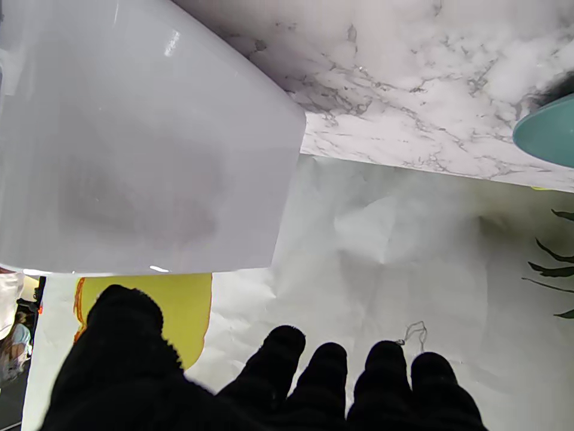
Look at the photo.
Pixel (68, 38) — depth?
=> 15.7 centimeters
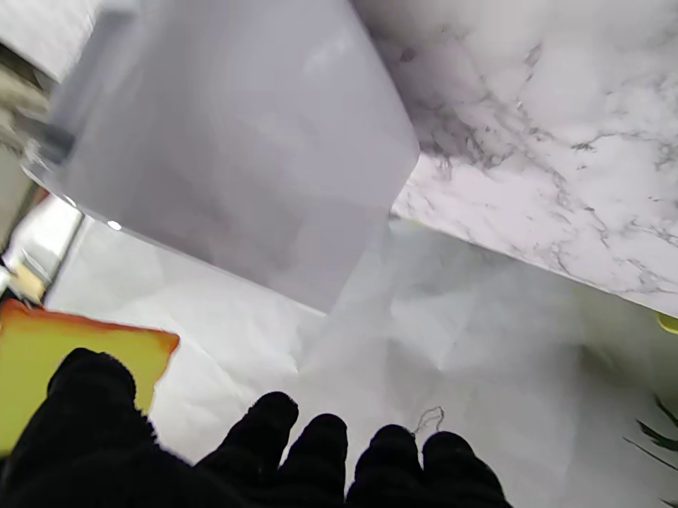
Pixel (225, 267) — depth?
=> 19.6 centimeters
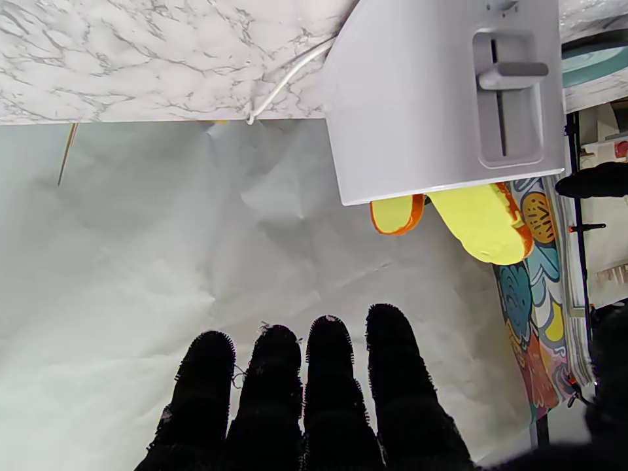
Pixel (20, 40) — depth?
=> 29.5 centimeters
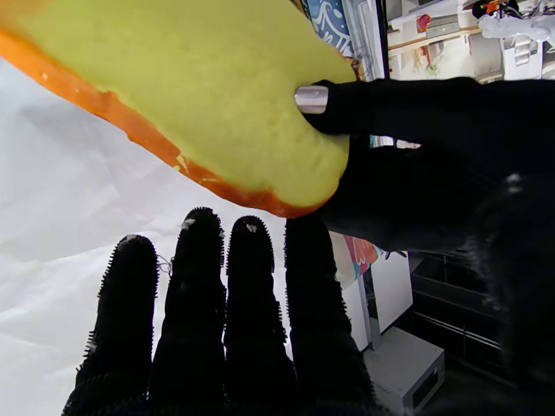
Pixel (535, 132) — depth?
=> 12.7 centimeters
